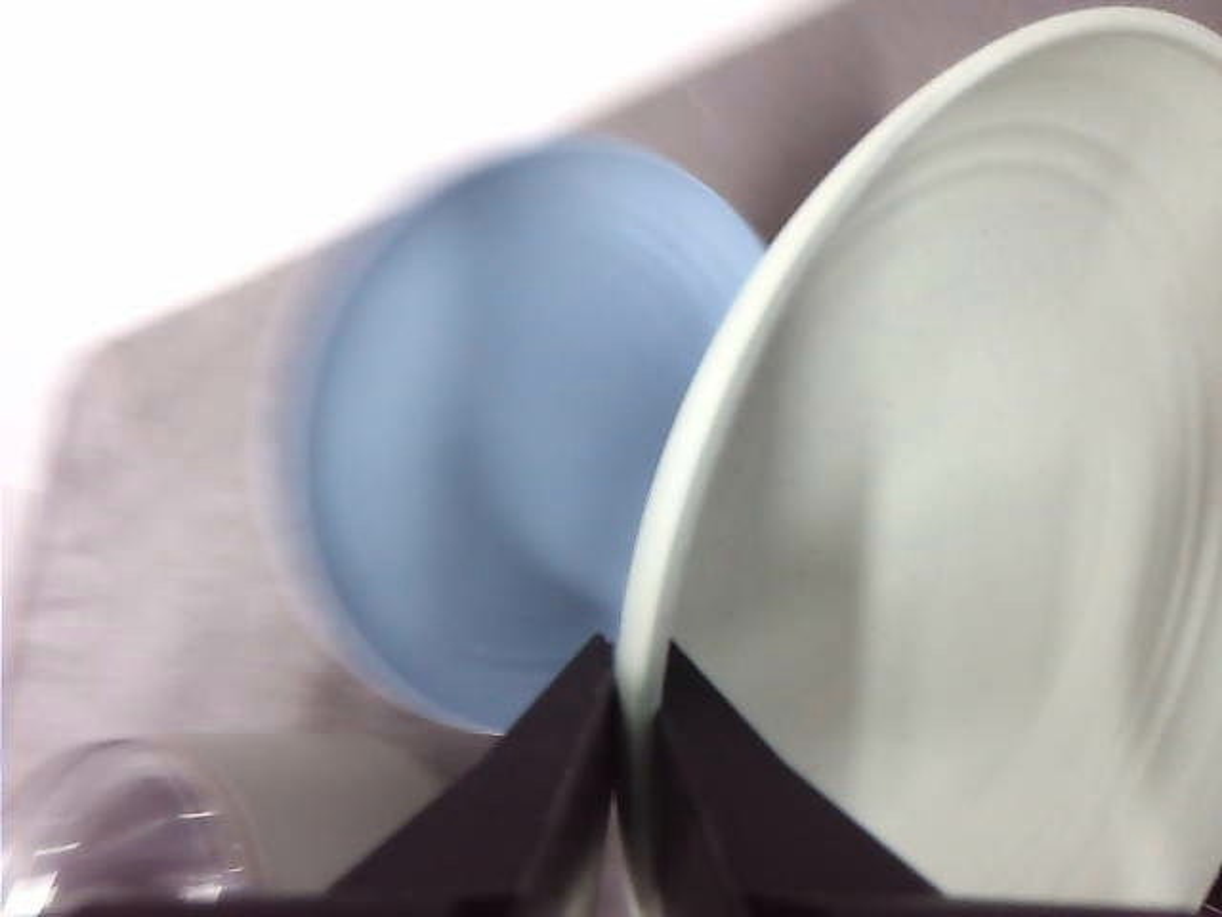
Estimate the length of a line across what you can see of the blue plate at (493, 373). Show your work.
Physical span ≈ 18.6 cm
Edge pixels: (382, 689), (593, 140)
Apparent span = sqrt((593 - 382)^2 + (689 - 140)^2) = 588 px
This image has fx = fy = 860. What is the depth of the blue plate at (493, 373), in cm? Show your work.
Distance = focal length * physical span / apparent span = 860 * 18.6 / 588 = 27.2 cm
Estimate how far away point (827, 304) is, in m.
0.13
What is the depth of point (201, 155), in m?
0.58
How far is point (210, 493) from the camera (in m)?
0.64
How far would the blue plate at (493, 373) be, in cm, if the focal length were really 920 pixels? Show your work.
Distance = focal length * physical span / apparent span = 920 * 18.6 / 588 = 29.1 cm
